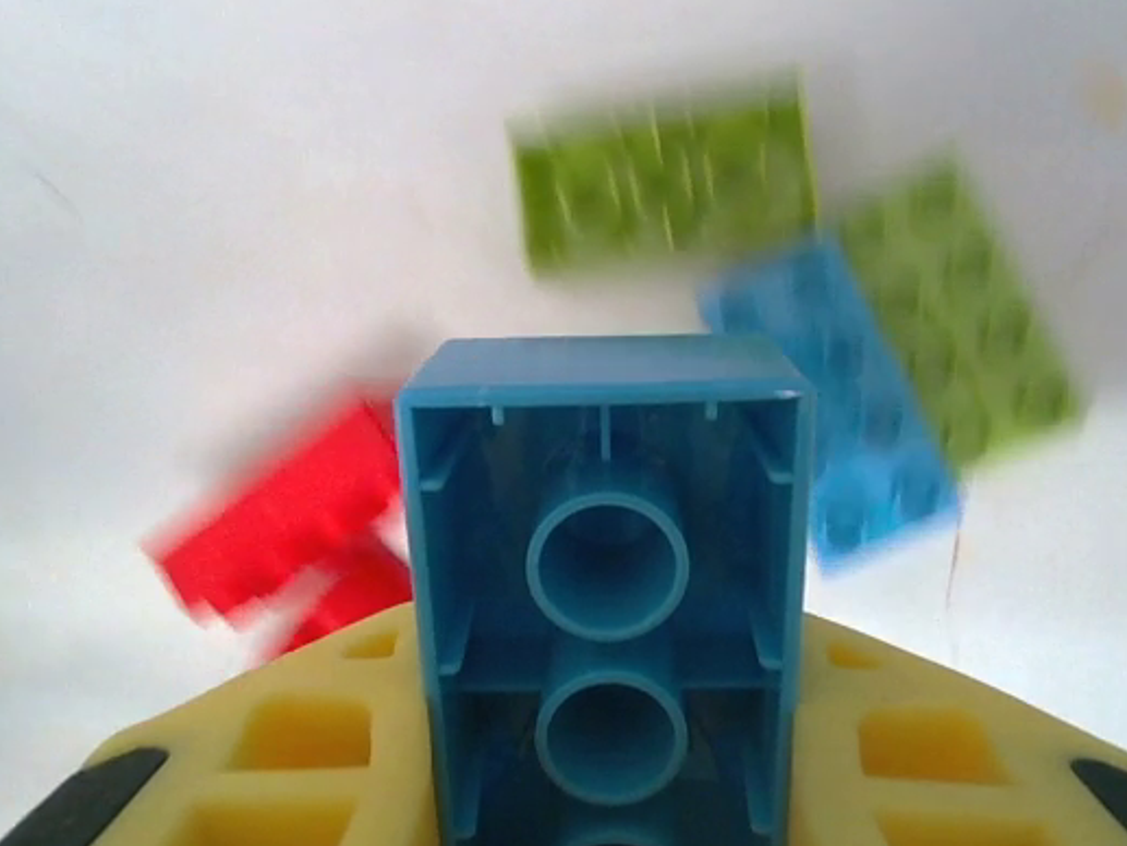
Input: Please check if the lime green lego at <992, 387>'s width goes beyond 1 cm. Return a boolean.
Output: True
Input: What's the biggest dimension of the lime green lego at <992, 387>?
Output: Roughly 5.9 cm.
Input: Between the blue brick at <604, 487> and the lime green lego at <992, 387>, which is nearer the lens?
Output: The blue brick.
